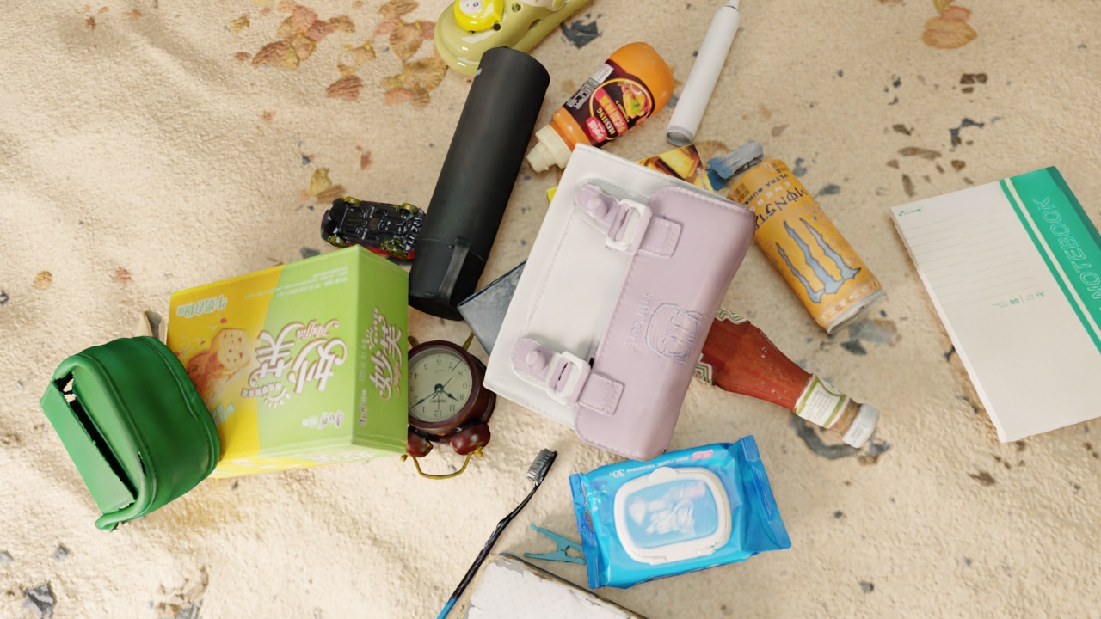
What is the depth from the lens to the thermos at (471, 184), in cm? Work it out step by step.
Opposite edges: (523, 52), (430, 315)
Real size across the line of sight: about 24.6 cm
Size in the image = sqrt((523 - 430)^2 + (315 - 52)^2) = 279 px
Focal length: about 790 px
Distance = focal length * real size / size in the image = 790 * 24.6 / 279 = 69.7 cm
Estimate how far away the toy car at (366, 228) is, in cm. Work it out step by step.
Opposite edges: (323, 215), (418, 234)
Real size across the line of sight: about 8.9 cm
Size in the image = sqrt((418 - 323)^2 + (234 - 215)^2) = 97 px
Distance = focal length * real size / size in the image = 790 * 8.9 / 97 = 72.5 cm
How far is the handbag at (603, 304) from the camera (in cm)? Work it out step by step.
Opposite edges: (689, 183), (584, 443)
Real size across the line of sight: about 20.9 cm
Size in the image = sqrt((689 - 584)^2 + (443 - 183)^2) = 280 px
Distance = focal length * real size / size in the image = 790 * 20.9 / 280 = 59.0 cm
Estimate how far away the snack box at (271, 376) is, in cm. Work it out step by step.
Opposite edges: (166, 343), (407, 343)
Real size across the line of sight: about 19.7 cm
Size in the image = 407 - 166 = 241 px
Distance = focal length * real size / size in the image = 790 * 19.7 / 241 = 64.6 cm
